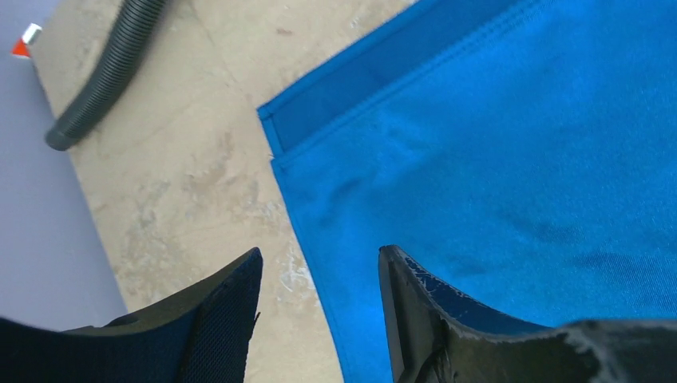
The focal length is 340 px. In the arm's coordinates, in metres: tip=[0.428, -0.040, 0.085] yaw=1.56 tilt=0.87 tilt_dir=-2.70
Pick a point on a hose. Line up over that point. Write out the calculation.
Hose: at (116, 68)
Going straight down, the gripper lands at: (382, 228)
Offset right in the picture ≈ -0.220 m
Offset up in the picture ≈ 0.118 m
Picture right, in the arm's axes = (cos(yaw), sin(yaw)) = (cos(1.56), sin(1.56)) = (0.011, 1.000)
Picture up, in the arm's axes = (-sin(yaw), cos(yaw)) = (-1.000, 0.011)
Move = offset right * picture right + offset up * picture up = -0.220 * (0.011, 1.000) + 0.118 * (-1.000, 0.011) = (-0.120, -0.219) m
Target = tip + move = (0.428, -0.040) + (-0.120, -0.219) = (0.308, -0.259) m
Distance to move = sqrt((-0.120)^2 + (-0.219)^2) = 0.250 m
Lined up already (within 0.02 m)? 0.250 >= 0.02, so no
